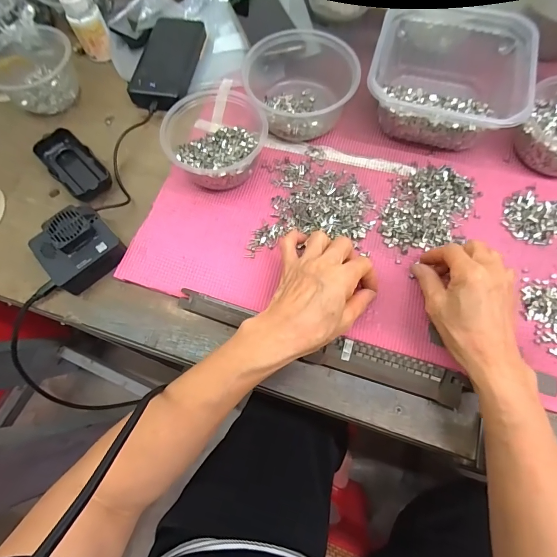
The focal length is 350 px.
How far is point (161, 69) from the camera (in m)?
0.49
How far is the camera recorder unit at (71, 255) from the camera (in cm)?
39.3
